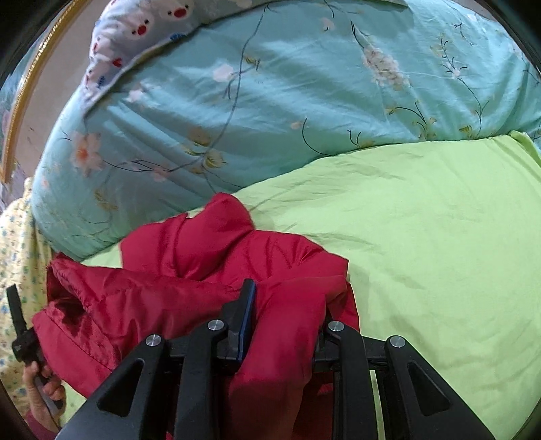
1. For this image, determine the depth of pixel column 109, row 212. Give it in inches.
13.7 in
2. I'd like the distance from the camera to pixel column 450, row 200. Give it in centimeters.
20.0 cm
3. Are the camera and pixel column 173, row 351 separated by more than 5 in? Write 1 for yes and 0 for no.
0
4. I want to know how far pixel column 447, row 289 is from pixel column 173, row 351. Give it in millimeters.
236 mm
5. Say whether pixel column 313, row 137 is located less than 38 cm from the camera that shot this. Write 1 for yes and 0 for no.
1
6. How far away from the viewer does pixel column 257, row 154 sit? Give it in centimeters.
30.0 cm
